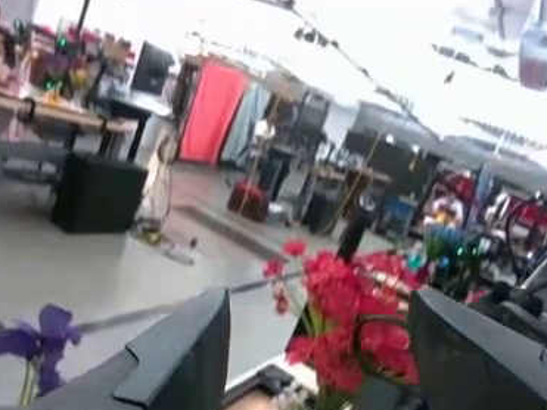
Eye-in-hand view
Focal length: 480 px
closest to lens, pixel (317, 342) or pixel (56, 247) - pixel (317, 342)
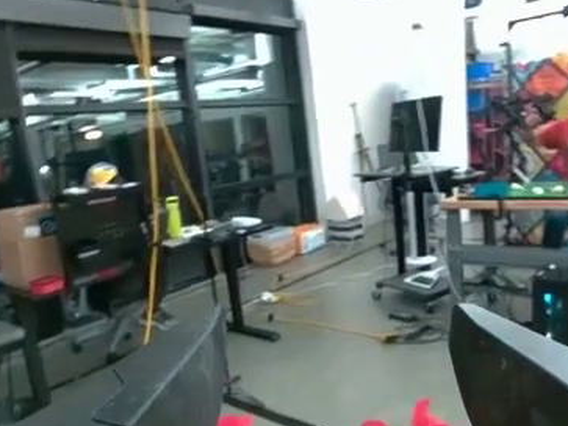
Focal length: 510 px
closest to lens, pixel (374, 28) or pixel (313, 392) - pixel (313, 392)
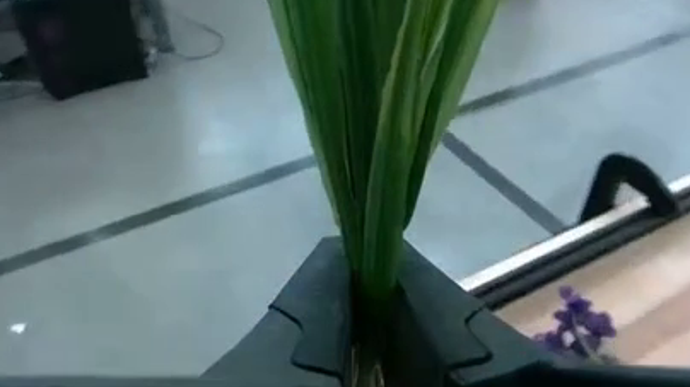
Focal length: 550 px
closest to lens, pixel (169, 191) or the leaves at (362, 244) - the leaves at (362, 244)
